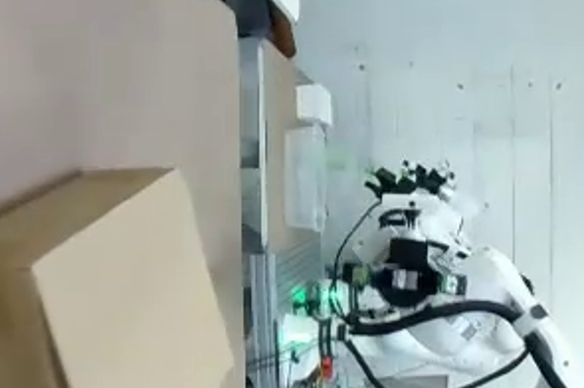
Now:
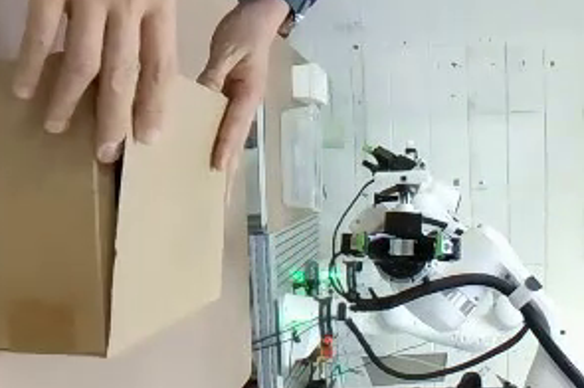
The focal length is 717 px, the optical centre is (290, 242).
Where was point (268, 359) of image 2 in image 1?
[266, 379]
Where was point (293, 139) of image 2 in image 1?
[296, 160]
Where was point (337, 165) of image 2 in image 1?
[340, 186]
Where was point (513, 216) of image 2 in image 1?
[517, 239]
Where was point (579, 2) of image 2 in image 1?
out of view
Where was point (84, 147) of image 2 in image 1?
moved
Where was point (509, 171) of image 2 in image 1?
[514, 193]
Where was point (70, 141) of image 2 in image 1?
moved
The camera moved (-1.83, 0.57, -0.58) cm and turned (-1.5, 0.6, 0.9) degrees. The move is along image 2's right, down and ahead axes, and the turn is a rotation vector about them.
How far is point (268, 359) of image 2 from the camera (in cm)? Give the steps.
Match in image 1: (266, 379)
Lens distortion: small
Corrected for the turn = (266, 379) rotated by (1.5, -0.6, -0.9) degrees = (261, 360)
Shift in x = 261 - 268 = -7 px, too small to triangulate
Depth ≈ 197.9 cm
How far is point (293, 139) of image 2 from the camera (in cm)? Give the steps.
Match in image 1: (296, 160)
Lens distortion: small
Corrected for the turn = (296, 160) rotated by (1.5, -0.6, -0.9) degrees = (287, 141)
Shift in x = 287 - 293 = -6 px, too small to triangulate
Depth ≈ 224.9 cm
